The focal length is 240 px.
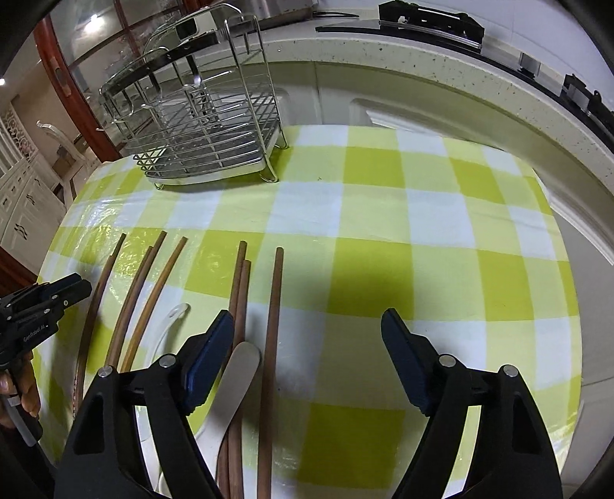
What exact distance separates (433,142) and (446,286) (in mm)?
172

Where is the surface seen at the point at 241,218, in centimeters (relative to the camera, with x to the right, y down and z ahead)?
(-5.8, -3.0, 19.5)

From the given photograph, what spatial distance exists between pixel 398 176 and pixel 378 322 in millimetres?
132

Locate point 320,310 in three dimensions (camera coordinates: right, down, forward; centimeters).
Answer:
(0.7, 3.6, 14.8)

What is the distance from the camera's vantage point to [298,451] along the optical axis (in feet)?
0.341

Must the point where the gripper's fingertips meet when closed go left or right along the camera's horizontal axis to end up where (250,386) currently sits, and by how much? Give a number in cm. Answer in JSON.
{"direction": "left", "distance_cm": 3.8}

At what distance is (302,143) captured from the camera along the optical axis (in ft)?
0.781

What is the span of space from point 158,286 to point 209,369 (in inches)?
5.07

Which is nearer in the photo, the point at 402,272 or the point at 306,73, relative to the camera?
the point at 402,272

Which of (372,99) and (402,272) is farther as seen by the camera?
(372,99)

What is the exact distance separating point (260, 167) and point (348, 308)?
132 mm

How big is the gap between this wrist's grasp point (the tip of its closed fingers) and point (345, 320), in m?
0.026

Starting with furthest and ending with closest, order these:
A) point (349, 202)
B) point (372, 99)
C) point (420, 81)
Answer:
point (372, 99), point (420, 81), point (349, 202)

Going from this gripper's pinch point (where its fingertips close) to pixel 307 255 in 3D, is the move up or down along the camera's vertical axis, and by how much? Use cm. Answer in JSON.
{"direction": "up", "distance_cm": 3.6}

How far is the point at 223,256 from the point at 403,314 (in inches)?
5.44

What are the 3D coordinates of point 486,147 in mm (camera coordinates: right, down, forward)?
(223, -134, 212)

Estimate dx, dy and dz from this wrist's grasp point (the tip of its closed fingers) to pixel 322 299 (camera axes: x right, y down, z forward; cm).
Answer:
(0.8, -0.7, 2.2)

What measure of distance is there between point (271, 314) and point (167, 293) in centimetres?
9.4

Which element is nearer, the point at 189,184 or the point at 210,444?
the point at 210,444

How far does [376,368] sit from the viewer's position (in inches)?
4.92

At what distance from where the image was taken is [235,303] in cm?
15.7

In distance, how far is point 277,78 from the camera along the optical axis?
335mm

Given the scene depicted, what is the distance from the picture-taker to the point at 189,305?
161 mm

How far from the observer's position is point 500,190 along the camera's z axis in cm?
17.7

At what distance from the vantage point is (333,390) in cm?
12.2

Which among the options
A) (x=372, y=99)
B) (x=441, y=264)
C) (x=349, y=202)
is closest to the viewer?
(x=441, y=264)

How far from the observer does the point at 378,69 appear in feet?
0.760
